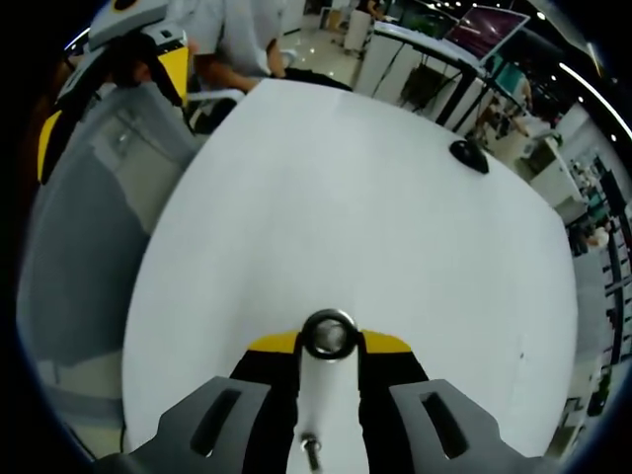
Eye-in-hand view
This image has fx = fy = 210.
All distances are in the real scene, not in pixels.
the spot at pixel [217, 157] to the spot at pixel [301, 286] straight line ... 8.1 inches
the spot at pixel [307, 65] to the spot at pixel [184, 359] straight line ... 101.3 inches
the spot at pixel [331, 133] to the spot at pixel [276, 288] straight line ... 9.3 inches
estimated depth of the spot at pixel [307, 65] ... 67.4 inches
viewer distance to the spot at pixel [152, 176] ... 8.0 inches
